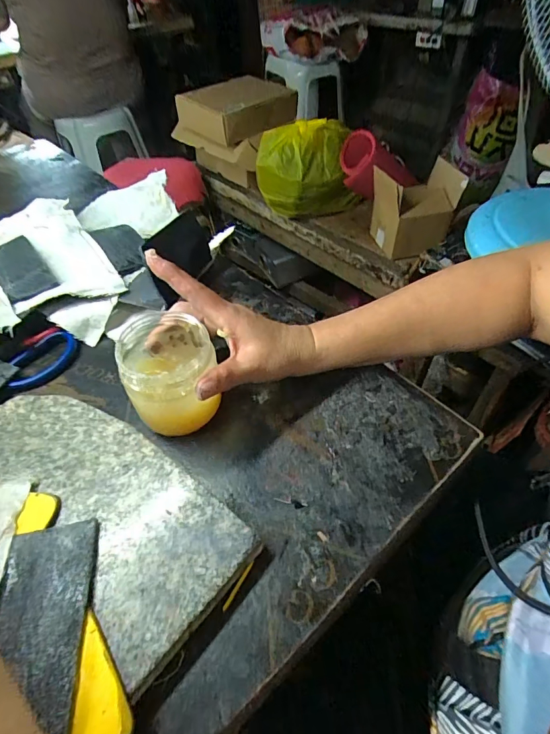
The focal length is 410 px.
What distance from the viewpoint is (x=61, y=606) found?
9.69 inches

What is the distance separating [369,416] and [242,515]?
0.134 meters

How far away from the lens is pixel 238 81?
105.3 cm

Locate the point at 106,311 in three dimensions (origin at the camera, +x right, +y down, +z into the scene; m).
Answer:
(-0.182, -0.060, 0.439)

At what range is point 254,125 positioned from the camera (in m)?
1.115

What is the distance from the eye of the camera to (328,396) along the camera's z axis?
369mm

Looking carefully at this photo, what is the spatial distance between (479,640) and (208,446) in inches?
9.99

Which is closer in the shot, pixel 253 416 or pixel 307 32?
pixel 253 416

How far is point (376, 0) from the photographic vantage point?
1.769 meters

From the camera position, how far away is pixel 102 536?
0.920 ft

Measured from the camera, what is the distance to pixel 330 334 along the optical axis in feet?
1.167

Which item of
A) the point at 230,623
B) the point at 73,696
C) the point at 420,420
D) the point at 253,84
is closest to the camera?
the point at 73,696

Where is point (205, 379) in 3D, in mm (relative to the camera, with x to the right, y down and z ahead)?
(-51, 10, 301)

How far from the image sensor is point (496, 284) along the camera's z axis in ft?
1.114

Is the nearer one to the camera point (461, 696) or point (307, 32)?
point (461, 696)

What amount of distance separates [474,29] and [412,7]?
16.43 inches

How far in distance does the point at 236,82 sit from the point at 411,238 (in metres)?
0.625

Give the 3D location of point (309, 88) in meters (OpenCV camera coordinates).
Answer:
(0.151, -1.211, 1.770)

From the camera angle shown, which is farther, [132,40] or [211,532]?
[132,40]

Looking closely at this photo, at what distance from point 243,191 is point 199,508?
3.662 feet

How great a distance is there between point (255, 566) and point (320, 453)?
0.099 m

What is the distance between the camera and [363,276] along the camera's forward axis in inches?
38.47

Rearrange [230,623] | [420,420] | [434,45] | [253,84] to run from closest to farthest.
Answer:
1. [230,623]
2. [420,420]
3. [253,84]
4. [434,45]
